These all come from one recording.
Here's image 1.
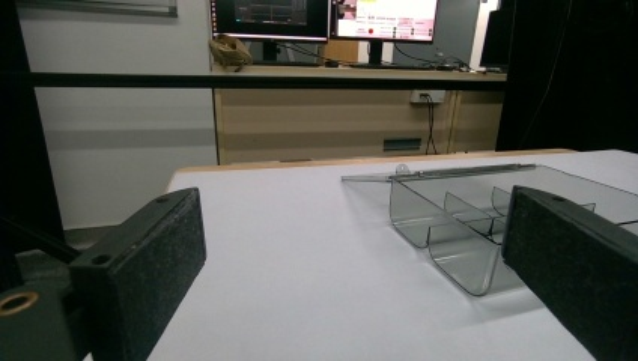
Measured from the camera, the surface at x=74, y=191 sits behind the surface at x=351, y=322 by 106.2cm.
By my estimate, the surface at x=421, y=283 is 22.1cm from the camera.
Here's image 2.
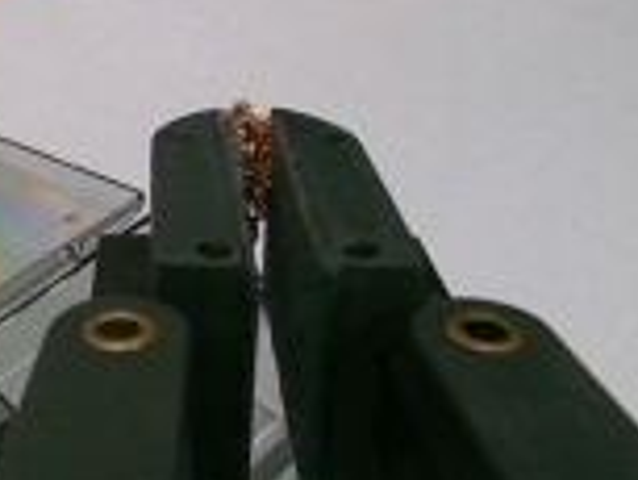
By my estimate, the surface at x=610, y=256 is 32.1cm from the camera.
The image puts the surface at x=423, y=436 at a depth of 7.3cm.
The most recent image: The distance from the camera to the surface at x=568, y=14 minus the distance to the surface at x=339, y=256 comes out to 35.0cm.
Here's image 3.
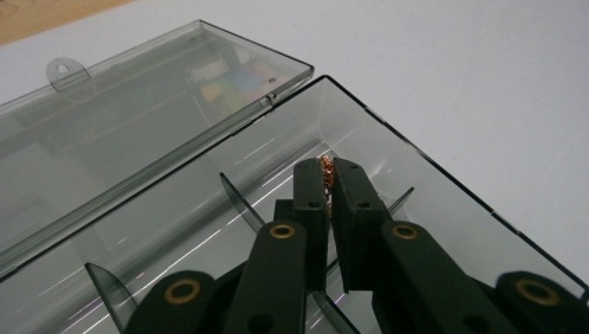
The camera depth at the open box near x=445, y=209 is 12.6cm.
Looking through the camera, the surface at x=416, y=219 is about 14.5cm away.
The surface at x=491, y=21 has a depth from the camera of 23.5cm.
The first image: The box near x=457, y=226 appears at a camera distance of 21.1cm.
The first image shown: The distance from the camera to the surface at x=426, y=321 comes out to 18.8cm.
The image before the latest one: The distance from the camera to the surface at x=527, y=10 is 42.7cm.
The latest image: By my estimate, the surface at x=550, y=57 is 21.7cm from the camera.
